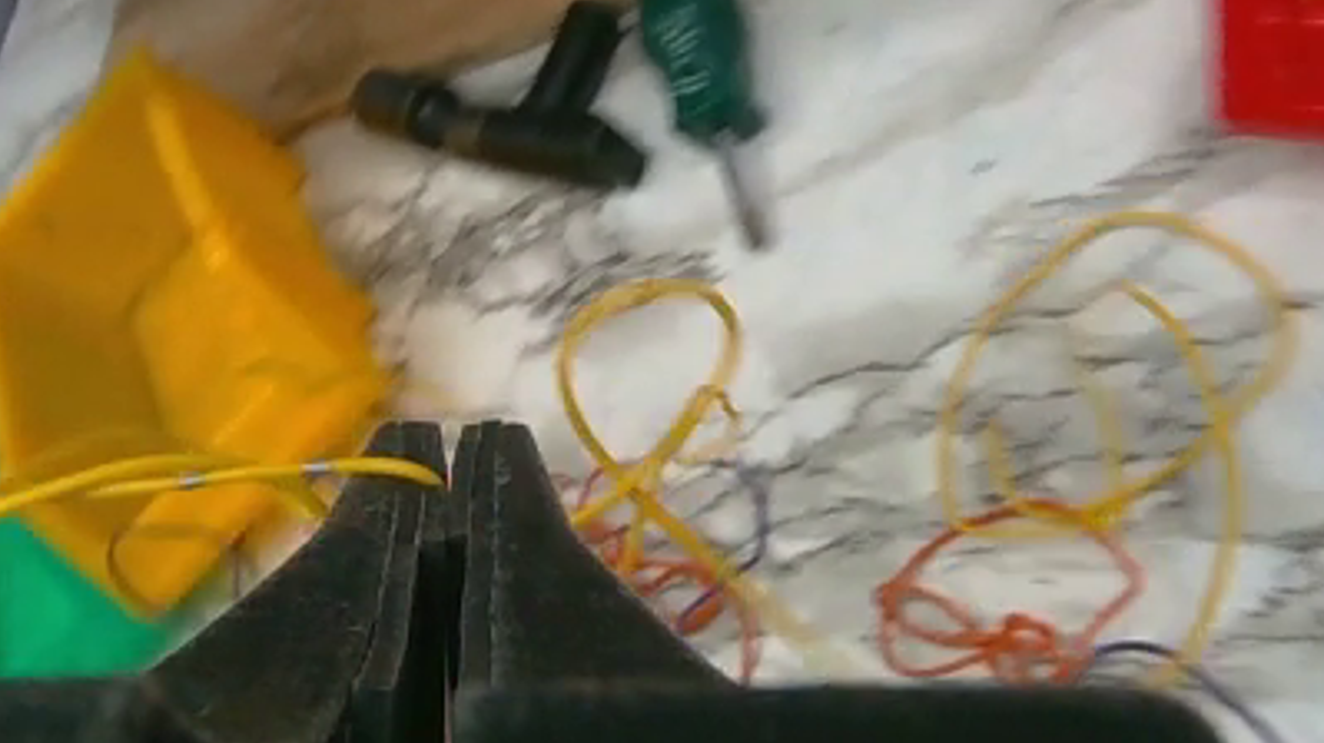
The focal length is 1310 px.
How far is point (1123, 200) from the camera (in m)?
0.310
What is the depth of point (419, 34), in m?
0.496
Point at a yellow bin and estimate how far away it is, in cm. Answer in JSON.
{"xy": [160, 303], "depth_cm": 55.8}
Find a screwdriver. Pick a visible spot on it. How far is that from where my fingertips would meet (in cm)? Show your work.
Where the fingertips would meet: at (466, 458), depth: about 14.9 cm
Screwdriver: at (691, 21), depth: about 38.3 cm
Forward = object depth - fingertip depth = 38.3 - 14.9 = 23.4 cm
Right of the fingertips: about 5.7 cm
Down from the fingertips: about -9.7 cm
Total distance = sqrt(forward^2 + right^2 + down^2) = sqrt(23.4^2 + 5.7^2 + (-9.7)^2) = 26.0 cm
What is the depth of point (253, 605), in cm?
9.2
